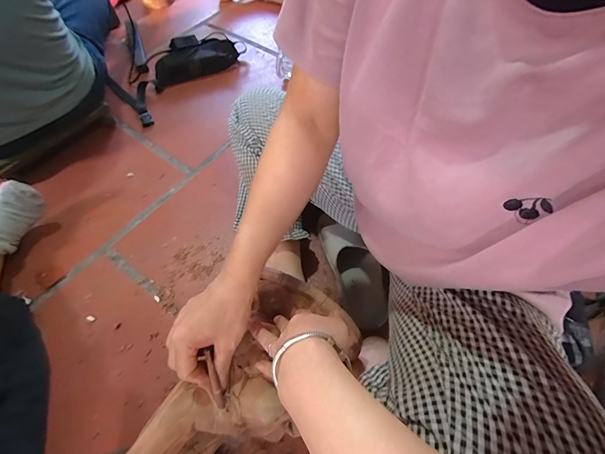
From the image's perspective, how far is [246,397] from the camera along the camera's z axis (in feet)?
1.121

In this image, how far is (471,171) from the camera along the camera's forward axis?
0.198 metres

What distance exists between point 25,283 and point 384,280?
28.22 inches

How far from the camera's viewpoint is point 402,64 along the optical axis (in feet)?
0.736

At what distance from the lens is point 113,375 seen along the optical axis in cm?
55.4

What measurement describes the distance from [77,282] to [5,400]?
0.223 metres

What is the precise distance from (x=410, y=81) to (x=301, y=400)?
228mm

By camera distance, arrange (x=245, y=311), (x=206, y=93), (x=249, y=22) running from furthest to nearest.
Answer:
(x=249, y=22), (x=206, y=93), (x=245, y=311)

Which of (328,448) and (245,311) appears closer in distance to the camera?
(328,448)

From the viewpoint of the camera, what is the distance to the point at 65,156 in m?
0.793

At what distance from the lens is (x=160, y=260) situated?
0.668 metres

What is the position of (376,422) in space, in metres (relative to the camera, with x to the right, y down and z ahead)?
(0.041, 0.109, 0.177)

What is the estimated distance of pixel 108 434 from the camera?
502 millimetres

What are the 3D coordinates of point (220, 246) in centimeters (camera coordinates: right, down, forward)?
(-17.8, 4.2, 68.4)

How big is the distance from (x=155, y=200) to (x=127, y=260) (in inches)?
6.23

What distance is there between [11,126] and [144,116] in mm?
296

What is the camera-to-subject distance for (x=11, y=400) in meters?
0.497

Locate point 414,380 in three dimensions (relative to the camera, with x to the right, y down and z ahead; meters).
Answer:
(0.094, 0.129, 0.267)

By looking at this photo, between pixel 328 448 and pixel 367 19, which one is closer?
pixel 328 448

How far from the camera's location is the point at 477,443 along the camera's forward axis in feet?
0.653

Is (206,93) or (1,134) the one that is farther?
(206,93)

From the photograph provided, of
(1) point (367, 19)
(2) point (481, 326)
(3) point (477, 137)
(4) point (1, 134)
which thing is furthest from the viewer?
(4) point (1, 134)

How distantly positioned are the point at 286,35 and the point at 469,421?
13.94 inches
